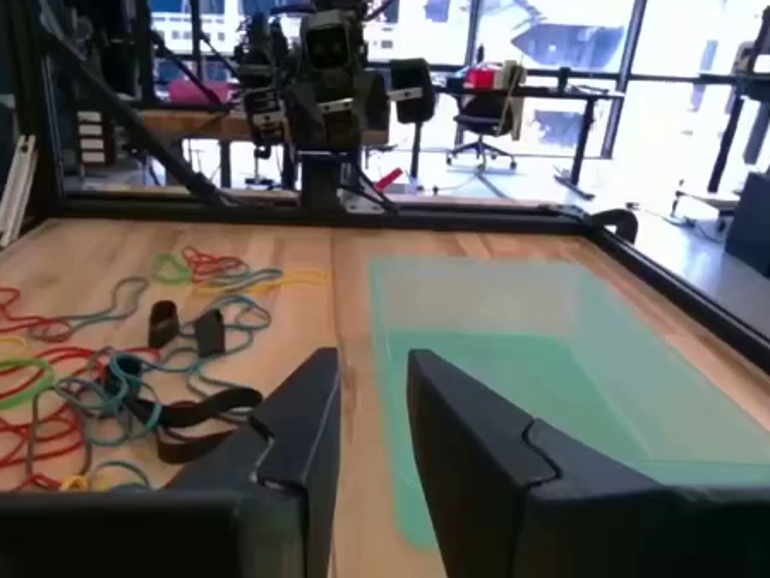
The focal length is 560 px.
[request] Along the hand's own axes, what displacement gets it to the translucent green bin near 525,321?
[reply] 16.7 cm to the right, 15.8 cm down, 37.6 cm forward
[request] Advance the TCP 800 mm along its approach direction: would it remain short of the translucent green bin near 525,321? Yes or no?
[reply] No
